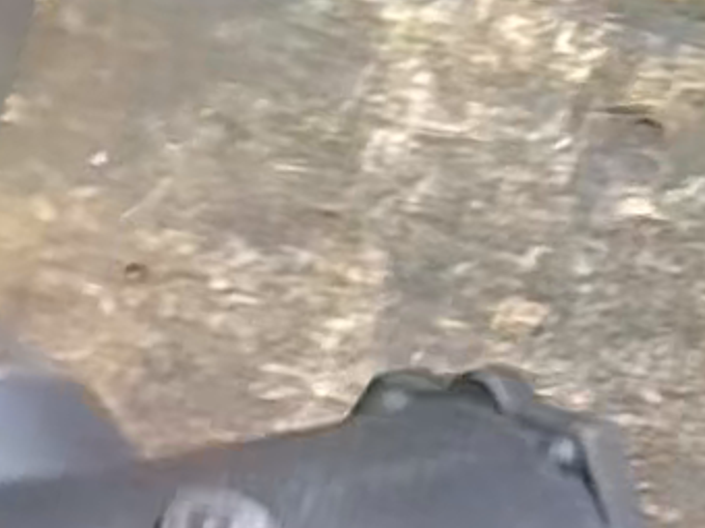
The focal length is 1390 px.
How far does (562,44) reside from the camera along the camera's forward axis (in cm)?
64.4

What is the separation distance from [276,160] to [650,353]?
198 millimetres

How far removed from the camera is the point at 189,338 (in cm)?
67.7

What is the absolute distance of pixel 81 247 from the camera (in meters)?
0.676

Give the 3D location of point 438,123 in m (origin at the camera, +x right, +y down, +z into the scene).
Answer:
(0.041, -0.067, 0.653)

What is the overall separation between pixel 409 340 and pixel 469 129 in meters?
0.104

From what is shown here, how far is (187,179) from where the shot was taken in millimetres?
670

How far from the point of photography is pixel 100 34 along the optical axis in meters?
0.672

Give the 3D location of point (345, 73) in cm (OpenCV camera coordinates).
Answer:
(-0.3, -9.0, 65.5)

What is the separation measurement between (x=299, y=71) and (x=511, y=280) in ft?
0.461

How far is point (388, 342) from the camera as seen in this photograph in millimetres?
663

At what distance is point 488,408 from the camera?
0.569 metres

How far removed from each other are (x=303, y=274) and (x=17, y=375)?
21.4 cm

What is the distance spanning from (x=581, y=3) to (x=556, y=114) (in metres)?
0.054

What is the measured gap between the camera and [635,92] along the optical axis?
643 mm

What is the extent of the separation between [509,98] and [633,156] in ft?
0.211

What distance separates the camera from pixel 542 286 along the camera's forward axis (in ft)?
2.144

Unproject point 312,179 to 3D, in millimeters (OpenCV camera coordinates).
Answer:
(-19, -40, 660)
